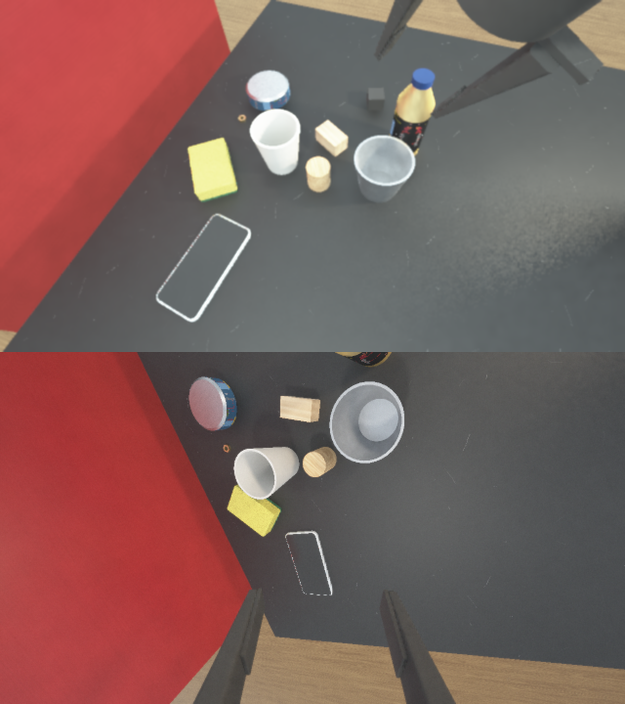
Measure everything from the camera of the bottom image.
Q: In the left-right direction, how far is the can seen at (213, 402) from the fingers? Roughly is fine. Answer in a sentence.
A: Compared with the fingertips, the can seen at (213, 402) sits off to the side by 18 centimeters left.
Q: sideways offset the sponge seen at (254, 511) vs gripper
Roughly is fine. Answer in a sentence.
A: Measured left/right from the fingertips, the sponge seen at (254, 511) sits 13 centimeters left.
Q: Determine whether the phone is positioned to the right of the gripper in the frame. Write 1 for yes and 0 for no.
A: 0
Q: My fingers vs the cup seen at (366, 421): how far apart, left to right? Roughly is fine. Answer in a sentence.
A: The off-center distance of the cup seen at (366, 421) from the gripper centerline is 7 centimeters right.
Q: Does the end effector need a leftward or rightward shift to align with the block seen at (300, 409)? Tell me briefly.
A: The block seen at (300, 409) lies to the gripper's left.
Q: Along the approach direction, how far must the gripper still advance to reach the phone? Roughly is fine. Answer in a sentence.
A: In the gripper's forward direction, the gap from the tips to the phone measures 31 centimeters.
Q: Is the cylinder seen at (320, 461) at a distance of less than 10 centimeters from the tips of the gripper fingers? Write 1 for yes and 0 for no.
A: 0
